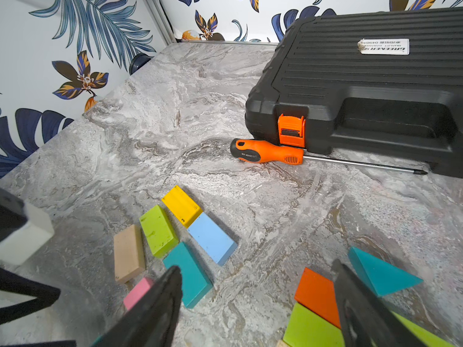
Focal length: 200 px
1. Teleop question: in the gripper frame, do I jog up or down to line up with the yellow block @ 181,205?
down
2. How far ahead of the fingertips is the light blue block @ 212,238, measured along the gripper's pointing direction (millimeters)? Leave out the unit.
116
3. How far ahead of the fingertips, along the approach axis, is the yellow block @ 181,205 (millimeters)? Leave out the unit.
161
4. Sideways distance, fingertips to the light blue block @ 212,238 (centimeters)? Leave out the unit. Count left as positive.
+5.7
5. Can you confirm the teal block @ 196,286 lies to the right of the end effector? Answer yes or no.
no
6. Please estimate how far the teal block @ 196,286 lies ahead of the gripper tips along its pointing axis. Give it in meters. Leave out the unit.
0.074
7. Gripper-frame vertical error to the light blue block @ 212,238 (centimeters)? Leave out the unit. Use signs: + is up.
-9.8
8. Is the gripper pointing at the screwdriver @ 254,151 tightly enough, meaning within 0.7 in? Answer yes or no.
no
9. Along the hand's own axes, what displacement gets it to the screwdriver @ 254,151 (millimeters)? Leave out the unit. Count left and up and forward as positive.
[+8, -31, +204]
